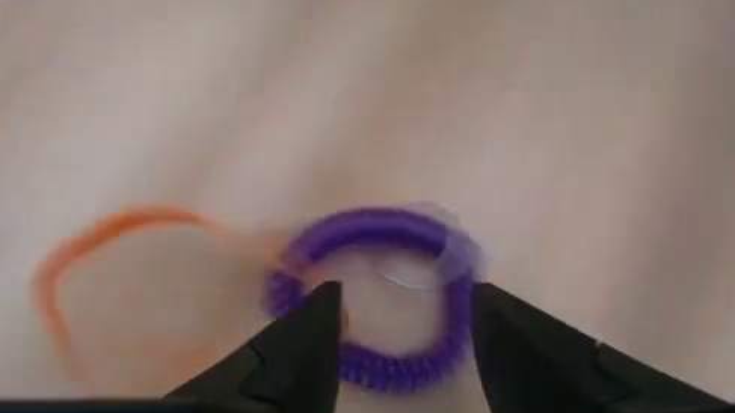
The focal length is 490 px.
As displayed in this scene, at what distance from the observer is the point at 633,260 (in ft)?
0.44

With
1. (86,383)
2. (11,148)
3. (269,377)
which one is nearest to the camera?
(269,377)

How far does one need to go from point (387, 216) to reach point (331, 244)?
0.055 ft

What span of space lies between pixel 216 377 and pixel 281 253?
0.215 ft

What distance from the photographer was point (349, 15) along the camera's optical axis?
0.523 ft

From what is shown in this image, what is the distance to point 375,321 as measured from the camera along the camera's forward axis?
4.89 inches

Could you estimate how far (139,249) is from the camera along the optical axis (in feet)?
0.42

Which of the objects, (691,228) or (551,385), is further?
(691,228)

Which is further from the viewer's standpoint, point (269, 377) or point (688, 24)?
point (688, 24)

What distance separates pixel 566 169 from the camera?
0.473 ft

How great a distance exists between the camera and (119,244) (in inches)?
5.01

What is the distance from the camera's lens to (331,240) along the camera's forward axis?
0.422 ft

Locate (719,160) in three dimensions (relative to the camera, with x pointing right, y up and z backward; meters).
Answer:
(0.107, 0.014, -0.149)

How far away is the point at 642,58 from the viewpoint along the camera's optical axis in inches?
6.33

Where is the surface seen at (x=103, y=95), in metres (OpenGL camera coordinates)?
(-0.078, 0.032, -0.143)

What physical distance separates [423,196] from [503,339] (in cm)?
6.0
